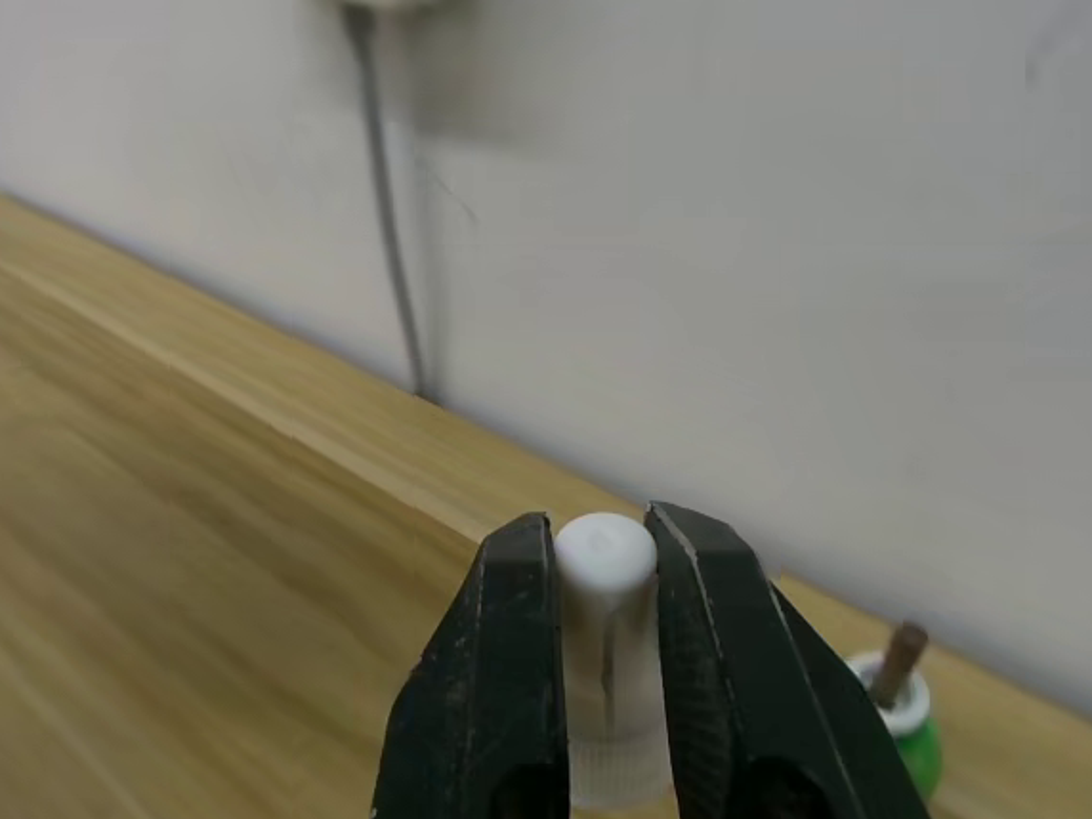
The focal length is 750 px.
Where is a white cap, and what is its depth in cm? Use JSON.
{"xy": [608, 659], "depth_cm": 9.3}
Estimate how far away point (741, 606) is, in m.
0.074
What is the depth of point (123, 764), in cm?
22.5
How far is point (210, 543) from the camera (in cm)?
29.7
